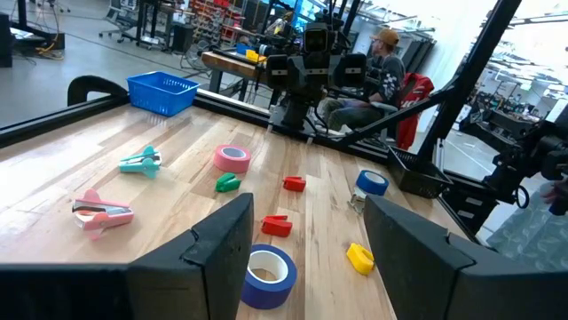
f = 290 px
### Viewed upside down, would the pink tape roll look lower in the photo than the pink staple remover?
yes

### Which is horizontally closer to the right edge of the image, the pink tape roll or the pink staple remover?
the pink tape roll

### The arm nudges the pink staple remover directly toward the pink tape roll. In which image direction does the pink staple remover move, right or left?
right

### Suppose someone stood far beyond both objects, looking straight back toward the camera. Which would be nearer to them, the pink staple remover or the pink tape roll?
the pink tape roll

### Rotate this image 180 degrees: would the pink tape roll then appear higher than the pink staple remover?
no

